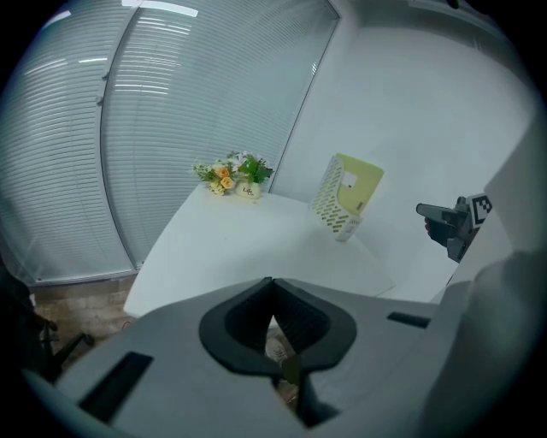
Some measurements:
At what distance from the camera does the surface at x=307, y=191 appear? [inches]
about 45.4 inches
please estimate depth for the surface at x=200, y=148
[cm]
about 58.7 centimetres
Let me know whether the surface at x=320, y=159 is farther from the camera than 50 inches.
no
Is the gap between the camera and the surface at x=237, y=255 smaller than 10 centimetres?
no
